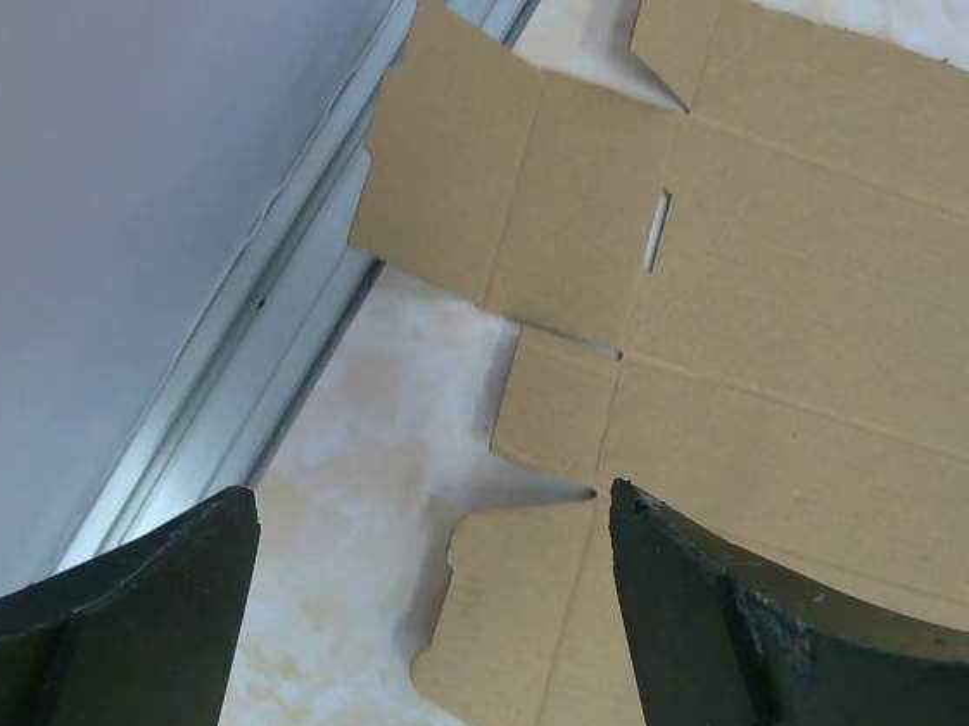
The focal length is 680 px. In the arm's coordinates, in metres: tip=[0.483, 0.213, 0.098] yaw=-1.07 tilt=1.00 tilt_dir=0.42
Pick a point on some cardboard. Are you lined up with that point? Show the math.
Cardboard: at (783, 398)
Going straight down, the gripper lands at: (406, 503)
Error right in the image ~ 0.132 m
Error up in the image ~ 0.036 m
Image right, in the arm's axes = (cos(yaw), sin(yaw)) = (cos(-1.07), sin(-1.07)) = (0.480, -0.877)
Image up, in the arm's axes = (-sin(yaw), cos(yaw)) = (0.877, 0.480)
Move = error right * image right + error up * image up = 0.132 * (0.480, -0.877) + 0.036 * (0.877, 0.480) = (0.095, -0.098) m
New position = tip + move = (0.483, 0.213) + (0.095, -0.098) = (0.578, 0.115) m
Distance to move = sqrt(0.095**2 + (-0.098)**2) = 0.136 m
Lined up (within 0.02 m)? 0.136 >= 0.02, so no
